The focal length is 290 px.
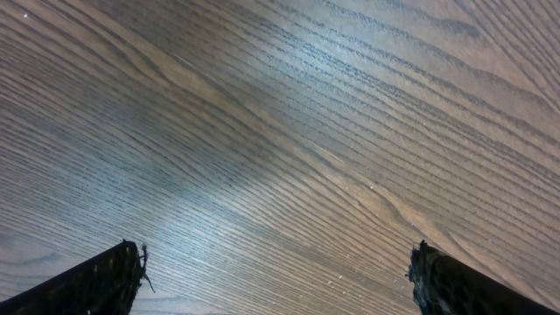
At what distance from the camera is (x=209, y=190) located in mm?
197

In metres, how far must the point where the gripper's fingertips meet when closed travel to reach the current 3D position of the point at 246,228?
0.122

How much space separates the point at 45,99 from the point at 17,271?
13.3 centimetres

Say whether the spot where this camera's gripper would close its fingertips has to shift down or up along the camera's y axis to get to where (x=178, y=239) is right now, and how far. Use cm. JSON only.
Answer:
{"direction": "down", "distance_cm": 2.6}

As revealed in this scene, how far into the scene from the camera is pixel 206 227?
208 millimetres

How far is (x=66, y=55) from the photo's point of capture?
0.155 meters

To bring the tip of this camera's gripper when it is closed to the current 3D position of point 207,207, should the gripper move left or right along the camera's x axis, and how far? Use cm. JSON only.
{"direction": "left", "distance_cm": 5.1}

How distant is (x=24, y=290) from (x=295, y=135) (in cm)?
22.9

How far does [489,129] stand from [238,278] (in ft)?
0.737

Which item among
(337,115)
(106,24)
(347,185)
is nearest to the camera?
(106,24)

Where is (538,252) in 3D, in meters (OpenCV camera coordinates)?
(0.244, 0.089, 0.267)

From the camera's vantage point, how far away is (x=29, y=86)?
0.159 m

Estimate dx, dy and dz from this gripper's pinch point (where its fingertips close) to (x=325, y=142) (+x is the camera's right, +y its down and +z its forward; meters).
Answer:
(0.032, -0.045, 0.100)

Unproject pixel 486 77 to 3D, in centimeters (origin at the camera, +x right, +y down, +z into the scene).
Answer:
(14.2, -5.5, 19.3)

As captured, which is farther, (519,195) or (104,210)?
(519,195)

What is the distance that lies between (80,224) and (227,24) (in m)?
0.166

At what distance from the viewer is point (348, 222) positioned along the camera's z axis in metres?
0.224

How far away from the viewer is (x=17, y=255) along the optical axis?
197 mm

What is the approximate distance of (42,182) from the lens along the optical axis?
180mm

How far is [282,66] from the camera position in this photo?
173 millimetres

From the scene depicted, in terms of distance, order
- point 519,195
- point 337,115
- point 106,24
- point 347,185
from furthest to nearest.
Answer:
point 519,195 > point 347,185 > point 337,115 > point 106,24

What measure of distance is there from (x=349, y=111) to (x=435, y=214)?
0.396 ft

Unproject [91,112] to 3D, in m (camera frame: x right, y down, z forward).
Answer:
(-0.113, -0.027, 0.168)

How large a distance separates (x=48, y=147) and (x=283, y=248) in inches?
6.78

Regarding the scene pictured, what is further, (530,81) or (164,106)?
(530,81)

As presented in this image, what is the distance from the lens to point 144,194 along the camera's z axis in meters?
0.192

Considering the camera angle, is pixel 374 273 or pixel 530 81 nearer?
pixel 530 81
